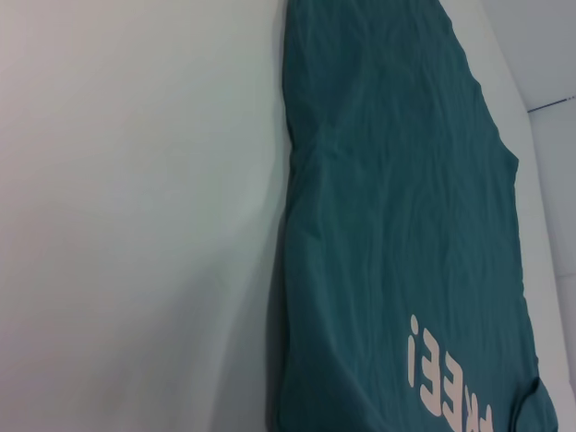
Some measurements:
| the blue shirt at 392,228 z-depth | 377 mm |
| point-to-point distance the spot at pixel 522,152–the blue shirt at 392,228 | 695 mm |
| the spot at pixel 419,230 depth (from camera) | 423 mm |
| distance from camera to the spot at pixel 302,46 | 321 mm |
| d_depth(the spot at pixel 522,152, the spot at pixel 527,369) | 380 mm |
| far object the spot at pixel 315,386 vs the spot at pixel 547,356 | the spot at pixel 547,356 |
